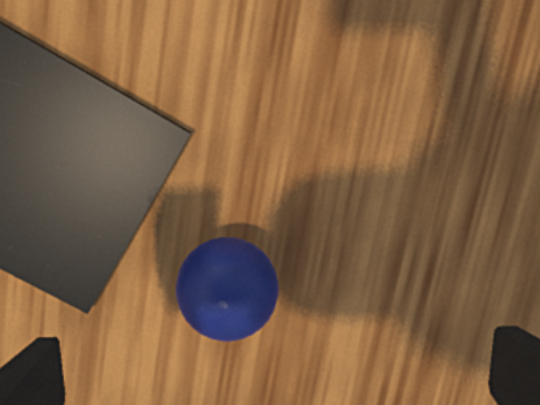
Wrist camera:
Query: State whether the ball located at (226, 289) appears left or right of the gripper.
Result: left
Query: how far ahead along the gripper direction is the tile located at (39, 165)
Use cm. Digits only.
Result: 7.7
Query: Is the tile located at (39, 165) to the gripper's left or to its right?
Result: left
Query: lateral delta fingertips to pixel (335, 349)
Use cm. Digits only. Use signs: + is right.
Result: 3.4
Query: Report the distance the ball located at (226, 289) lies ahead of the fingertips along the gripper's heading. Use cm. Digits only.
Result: 4.8
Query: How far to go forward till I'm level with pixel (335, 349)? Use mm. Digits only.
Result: 85
